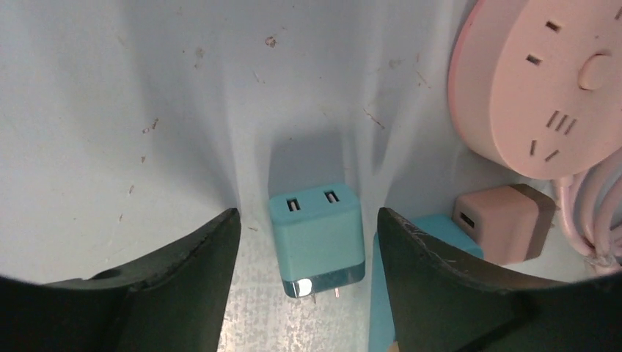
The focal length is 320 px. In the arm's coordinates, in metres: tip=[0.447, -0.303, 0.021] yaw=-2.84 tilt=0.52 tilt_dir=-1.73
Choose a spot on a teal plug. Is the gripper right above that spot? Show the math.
Teal plug: pixel (316, 219)
Where the gripper would land: (307, 214)
Gap right in the image: about 0.001 m
Gap up in the image: about 0.005 m
Image right, in the arm's axes = (cos(yaw), sin(yaw)) = (cos(-2.84), sin(-2.84)) = (-0.955, -0.297)
Image up, in the arm's axes = (-sin(yaw), cos(yaw)) = (0.297, -0.955)
Move = gap right * image right + gap up * image up = 0.001 * (-0.955, -0.297) + 0.005 * (0.297, -0.955) = (0.001, -0.005) m
Target = tip + move = (0.447, -0.303) + (0.001, -0.005) = (0.448, -0.308) m
Distance to move = sqrt(0.001^2 + (-0.005)^2) = 0.005 m
Lined up (within 0.02 m)? 0.005 < 0.02, so yes
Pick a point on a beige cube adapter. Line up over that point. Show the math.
Beige cube adapter: pixel (504, 214)
Where the gripper would land: (307, 214)
Gap right in the image: about 0.104 m
Gap up in the image: about -0.009 m
Image right, in the arm's axes = (cos(yaw), sin(yaw)) = (cos(-2.84), sin(-2.84)) = (-0.955, -0.297)
Image up, in the arm's axes = (-sin(yaw), cos(yaw)) = (0.297, -0.955)
Move = gap right * image right + gap up * image up = 0.104 * (-0.955, -0.297) + (-0.009) * (0.297, -0.955) = (-0.102, -0.022) m
Target = tip + move = (0.447, -0.303) + (-0.102, -0.022) = (0.345, -0.325) m
Distance to move = sqrt((-0.102)^2 + (-0.022)^2) = 0.104 m
Already lined up (within 0.02 m)? 0.104 >= 0.02, so no
